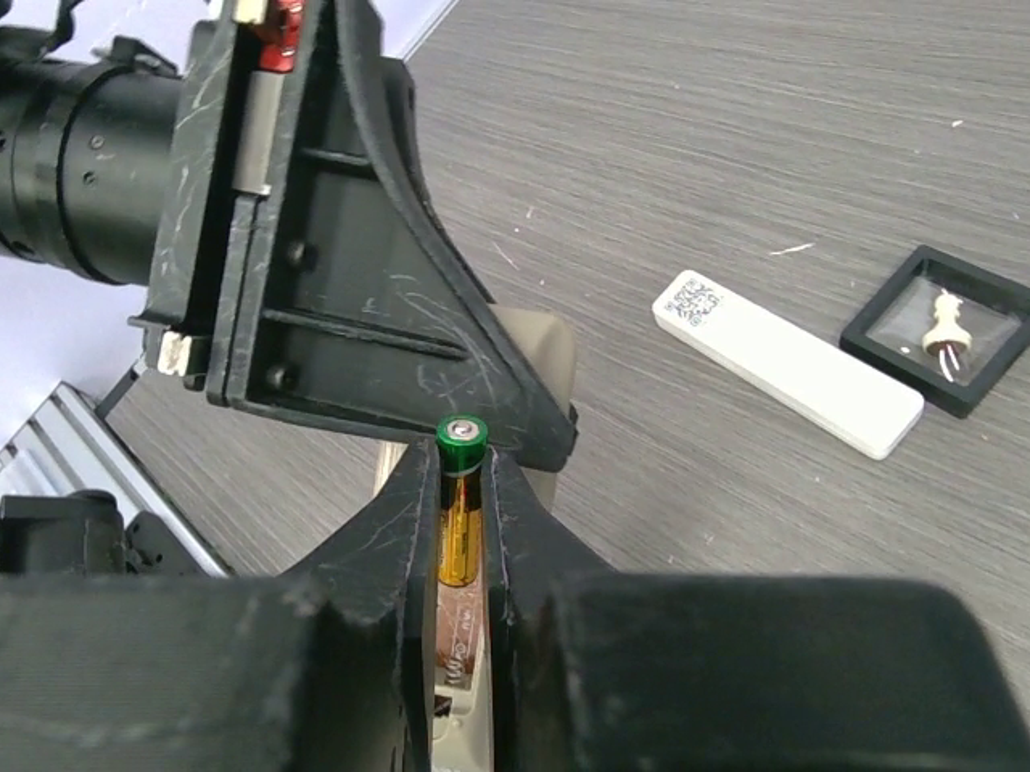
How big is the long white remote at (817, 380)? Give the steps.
True span ≈ 14.9 cm
Endpoints: (663, 292), (906, 431)
Apparent span = √((906 − 663)² + (431 − 292)²) = 280 px
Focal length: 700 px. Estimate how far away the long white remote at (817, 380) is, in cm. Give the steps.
Distance = focal length × true span / apparent span = 700 × 14.9 / 280 = 37.2 cm
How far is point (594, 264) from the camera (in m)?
0.48
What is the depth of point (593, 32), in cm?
58.6
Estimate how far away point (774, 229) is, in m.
0.43
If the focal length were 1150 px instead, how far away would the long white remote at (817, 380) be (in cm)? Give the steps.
Distance = focal length × true span / apparent span = 1150 × 14.9 / 280 = 61.2 cm
